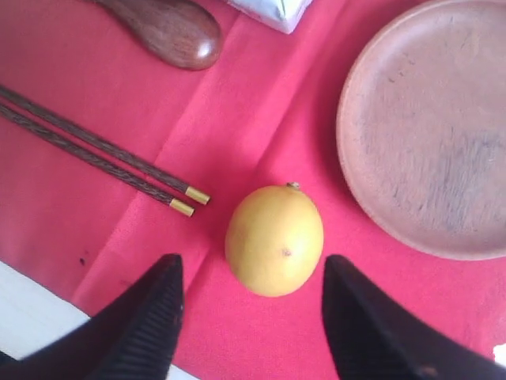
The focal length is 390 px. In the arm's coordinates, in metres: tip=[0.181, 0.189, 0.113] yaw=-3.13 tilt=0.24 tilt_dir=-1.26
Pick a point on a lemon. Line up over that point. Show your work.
Lemon: pixel (274, 240)
Spot straight below the gripper: (262, 223)
Offset right in the picture ≈ 0.006 m
Offset up in the picture ≈ -0.007 m
Picture right, in the arm's axes = (cos(yaw), sin(yaw)) = (cos(-3.13), sin(-3.13)) = (-1.000, -0.012)
Picture up, in the arm's axes = (-sin(yaw), cos(yaw)) = (0.012, -1.000)
Move = offset right × picture right + offset up × picture up = 0.006 × (-1.000, -0.012) + (-0.007) × (0.012, -1.000) = (-0.006, 0.007) m
Goal = tip + move = (0.181, 0.189) + (-0.006, 0.007) = (0.175, 0.196) m
Distance to move = √((-0.006)² + 0.007²) = 0.009 m
Lined up already (within 0.02 m)? 0.009 < 0.02, so yes
